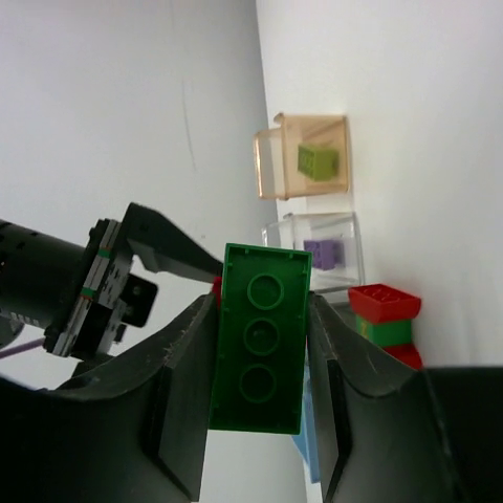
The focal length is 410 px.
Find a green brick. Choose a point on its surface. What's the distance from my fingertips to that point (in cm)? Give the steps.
Where the fingertips would meet: pixel (261, 303), depth ≈ 14.9 cm
Green brick: pixel (257, 397), depth ≈ 14.2 cm
Forward = object depth − fingertip depth = 14.2 − 14.9 = -0.7 cm
Right of the fingertips ≈ -0.1 cm
Down from the fingertips ≈ 3.2 cm
Distance = √(forward² + right² + down²) = √((-0.7)² + (-0.1)² + 3.2²) = 3.3 cm
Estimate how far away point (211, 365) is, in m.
0.126
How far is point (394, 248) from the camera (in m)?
0.320
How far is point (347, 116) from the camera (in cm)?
38.9
